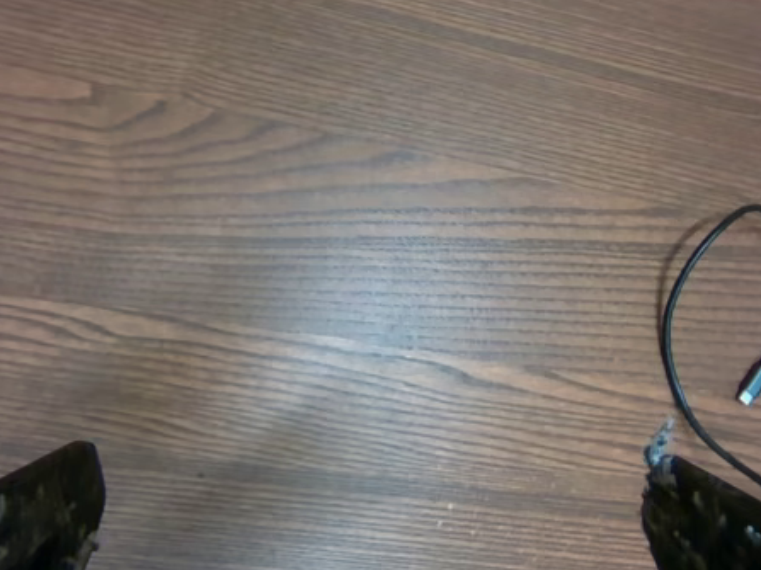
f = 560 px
Input: By how much, and which way, is the connector seen at (753, 383) off to the side of the gripper? Measure in mm. A rough figure will do. Just the number. Count right as positive.
Output: 243
Input: depth of the connector seen at (753, 383)
Measure in mm. A rough figure will do. Just the number.
Output: 359
